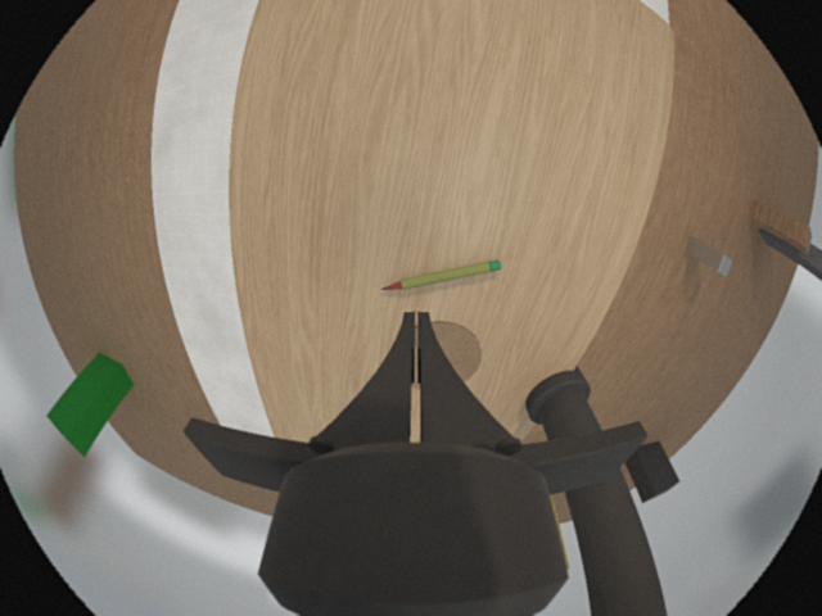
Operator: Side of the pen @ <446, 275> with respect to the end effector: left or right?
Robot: right
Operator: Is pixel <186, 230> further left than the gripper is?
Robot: yes
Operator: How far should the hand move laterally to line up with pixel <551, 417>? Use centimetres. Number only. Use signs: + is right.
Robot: 15.8
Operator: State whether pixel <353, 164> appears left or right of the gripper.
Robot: left
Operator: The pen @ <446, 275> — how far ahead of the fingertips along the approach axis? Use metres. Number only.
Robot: 0.113
